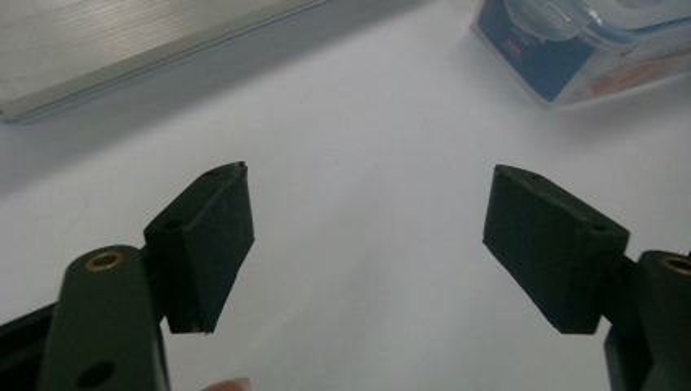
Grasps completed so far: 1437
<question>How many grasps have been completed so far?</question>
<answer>So far, 1437 grasps have been completed.</answer>
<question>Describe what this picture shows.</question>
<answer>Two black gripper jaws are held open over a white surface, with part of a clear plastic box with a blue label at the top right, a silvery flat-sided object at the top left, and what looks like a fingertip at the bottom edge.</answer>
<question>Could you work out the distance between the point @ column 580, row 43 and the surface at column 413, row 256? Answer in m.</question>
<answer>0.179</answer>
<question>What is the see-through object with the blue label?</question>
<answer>A clear plastic box</answer>
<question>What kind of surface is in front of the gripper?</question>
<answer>It is a plain, smooth white surface.</answer>
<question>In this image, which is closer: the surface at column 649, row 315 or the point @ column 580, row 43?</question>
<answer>surface at column 649, row 315</answer>
